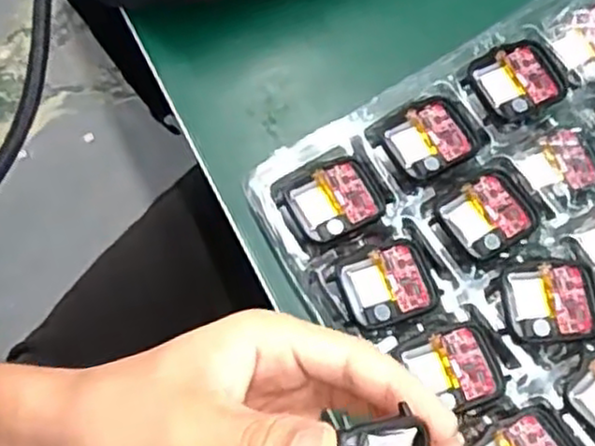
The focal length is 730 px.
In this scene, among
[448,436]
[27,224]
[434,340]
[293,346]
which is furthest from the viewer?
[27,224]

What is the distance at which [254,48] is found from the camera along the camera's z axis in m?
0.418

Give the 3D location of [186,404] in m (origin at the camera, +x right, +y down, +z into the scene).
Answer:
(-0.037, 0.061, 0.243)

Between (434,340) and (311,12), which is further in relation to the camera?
(311,12)

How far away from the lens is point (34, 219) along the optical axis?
1258 mm

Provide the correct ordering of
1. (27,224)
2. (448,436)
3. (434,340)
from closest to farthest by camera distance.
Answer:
(448,436)
(434,340)
(27,224)

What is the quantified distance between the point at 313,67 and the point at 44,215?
95.1 centimetres

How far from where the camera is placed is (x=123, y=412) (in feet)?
0.822

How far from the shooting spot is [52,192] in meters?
1.261

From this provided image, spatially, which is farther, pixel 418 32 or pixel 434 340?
pixel 418 32

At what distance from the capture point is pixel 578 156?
0.351 m

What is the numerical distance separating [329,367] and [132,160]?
108.4 cm

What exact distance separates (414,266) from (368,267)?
2.2 centimetres

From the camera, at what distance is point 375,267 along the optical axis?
335mm

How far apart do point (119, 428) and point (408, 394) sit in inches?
3.88

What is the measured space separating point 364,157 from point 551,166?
0.092 m

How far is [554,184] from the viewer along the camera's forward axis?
34.8cm

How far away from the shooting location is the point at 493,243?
0.330 m

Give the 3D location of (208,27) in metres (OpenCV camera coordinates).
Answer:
(-0.050, -0.110, 0.417)

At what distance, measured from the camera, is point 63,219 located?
1.264m

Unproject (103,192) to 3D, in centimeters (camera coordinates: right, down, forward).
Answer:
(-33.5, -5.2, 127.9)

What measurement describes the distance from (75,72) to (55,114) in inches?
3.30

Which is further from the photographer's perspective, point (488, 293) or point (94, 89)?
point (94, 89)
